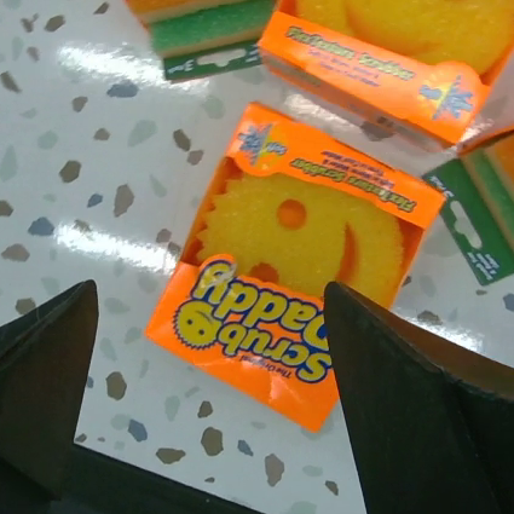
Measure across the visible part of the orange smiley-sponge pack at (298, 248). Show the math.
True size: about 13.0 cm
Edges: (231, 383), (349, 147)
Size in the image = sqrt((349 - 231)^2 + (383 - 147)^2) = 264 px
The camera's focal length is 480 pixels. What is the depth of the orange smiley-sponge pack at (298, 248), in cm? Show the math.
Distance = focal length * true size / size in the image = 480 * 13.0 / 264 = 23.6 cm
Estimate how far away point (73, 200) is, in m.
0.298
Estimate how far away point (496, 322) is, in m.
0.251
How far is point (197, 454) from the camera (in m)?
0.298
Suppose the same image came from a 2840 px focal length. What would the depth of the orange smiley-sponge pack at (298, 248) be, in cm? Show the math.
Distance = focal length * true size / size in the image = 2840 * 13.0 / 264 = 139.8 cm
